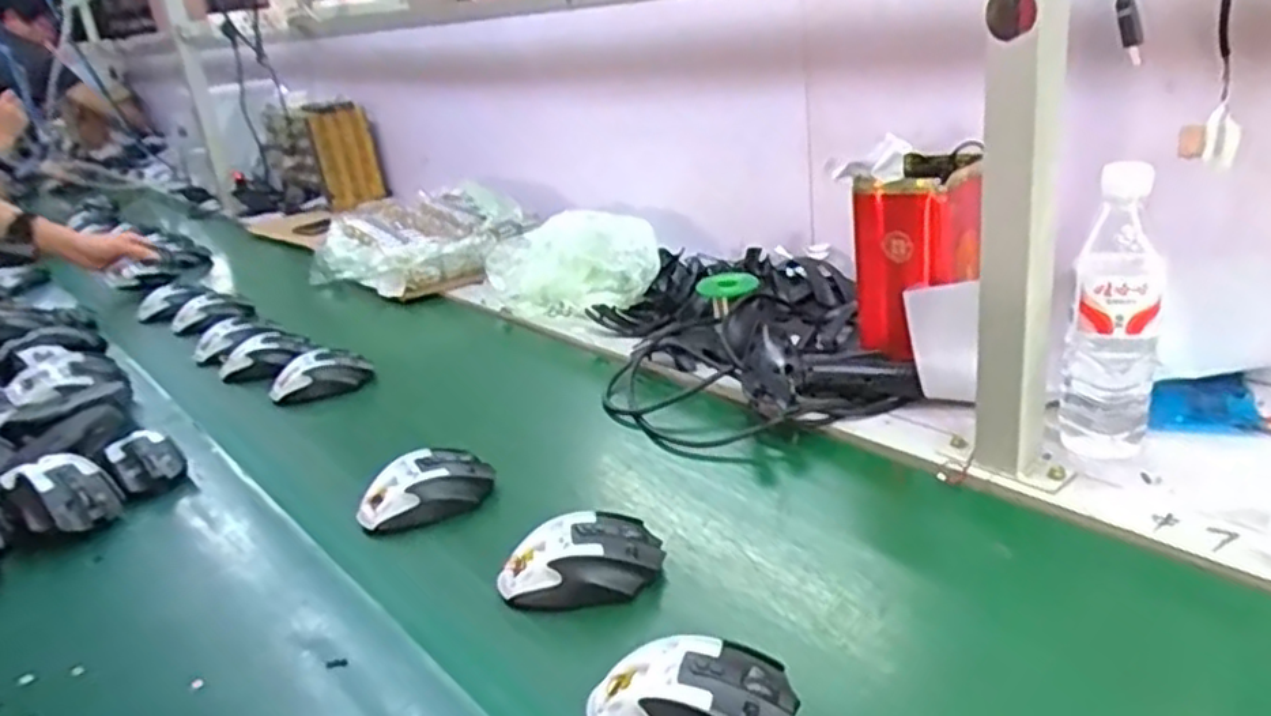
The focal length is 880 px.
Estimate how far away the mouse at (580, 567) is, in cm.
63.7
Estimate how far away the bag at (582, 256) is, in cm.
122.7
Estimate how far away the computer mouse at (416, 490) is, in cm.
76.0
